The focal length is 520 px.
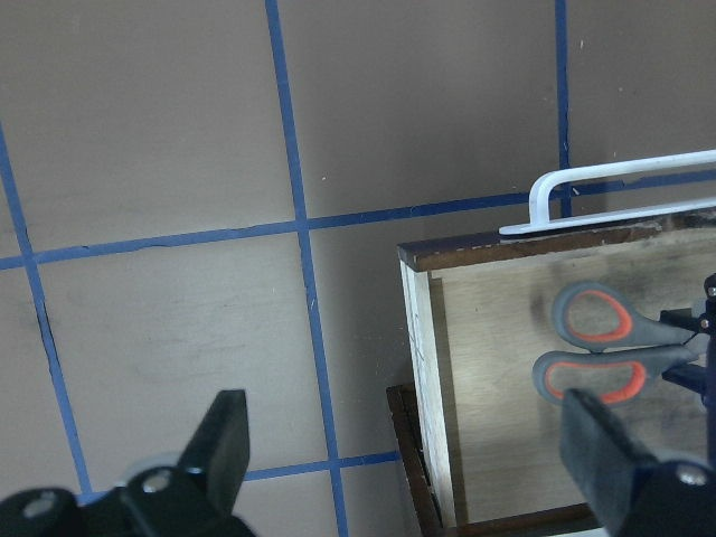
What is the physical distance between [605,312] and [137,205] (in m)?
0.38

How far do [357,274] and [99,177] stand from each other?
237 millimetres

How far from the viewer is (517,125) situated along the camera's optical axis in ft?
1.51

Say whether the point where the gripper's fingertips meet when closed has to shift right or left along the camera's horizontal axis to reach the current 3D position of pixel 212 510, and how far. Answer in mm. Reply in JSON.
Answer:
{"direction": "left", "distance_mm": 36}

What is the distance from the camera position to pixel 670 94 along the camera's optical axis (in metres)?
0.46

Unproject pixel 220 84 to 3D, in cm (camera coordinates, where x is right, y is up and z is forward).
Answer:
(-12.2, 15.3, 43.7)

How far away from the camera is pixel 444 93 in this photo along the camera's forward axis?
0.45 m

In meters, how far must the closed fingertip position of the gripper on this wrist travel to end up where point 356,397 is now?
0.35

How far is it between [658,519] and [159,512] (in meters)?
0.08

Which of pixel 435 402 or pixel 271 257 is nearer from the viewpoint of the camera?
pixel 435 402

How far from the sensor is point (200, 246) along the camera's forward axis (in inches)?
18.22

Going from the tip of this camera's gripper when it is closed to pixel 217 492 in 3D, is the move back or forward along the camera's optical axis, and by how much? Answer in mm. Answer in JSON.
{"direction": "back", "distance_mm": 44}

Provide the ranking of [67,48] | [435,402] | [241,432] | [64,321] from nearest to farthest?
[241,432]
[435,402]
[67,48]
[64,321]

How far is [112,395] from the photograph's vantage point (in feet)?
1.59

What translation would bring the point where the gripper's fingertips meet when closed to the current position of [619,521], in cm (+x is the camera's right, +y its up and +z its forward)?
(2.6, 0.1, -8.2)

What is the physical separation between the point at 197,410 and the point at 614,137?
0.46 meters

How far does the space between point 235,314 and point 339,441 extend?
16.0 cm

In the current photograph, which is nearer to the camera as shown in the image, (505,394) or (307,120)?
(505,394)

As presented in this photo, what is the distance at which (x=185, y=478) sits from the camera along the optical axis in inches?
4.01

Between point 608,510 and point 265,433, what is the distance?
430 millimetres

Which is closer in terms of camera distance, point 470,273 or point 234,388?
point 470,273

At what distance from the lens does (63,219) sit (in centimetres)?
45.0

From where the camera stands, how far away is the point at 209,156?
44.8 centimetres

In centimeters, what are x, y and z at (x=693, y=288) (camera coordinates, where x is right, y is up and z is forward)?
(23.0, -1.5, 36.9)

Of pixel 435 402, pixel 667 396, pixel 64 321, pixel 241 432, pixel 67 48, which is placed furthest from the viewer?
pixel 64 321

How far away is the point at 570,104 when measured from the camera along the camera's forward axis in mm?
460

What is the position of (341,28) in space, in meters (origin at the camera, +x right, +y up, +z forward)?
(-0.021, 0.198, 0.435)
